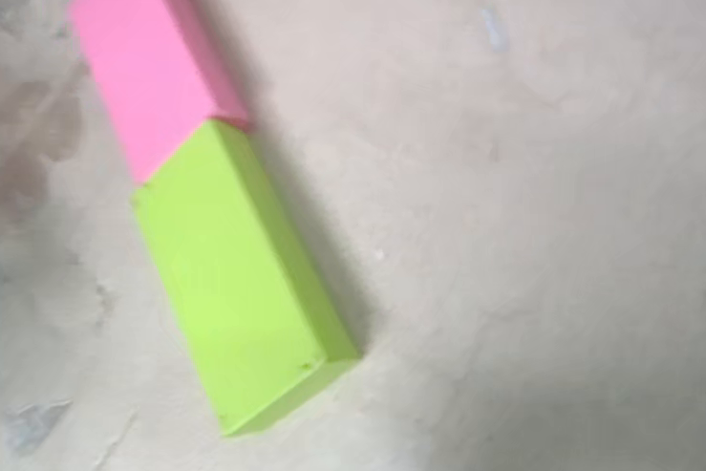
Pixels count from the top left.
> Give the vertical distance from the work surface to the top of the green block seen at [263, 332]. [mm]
15 mm.
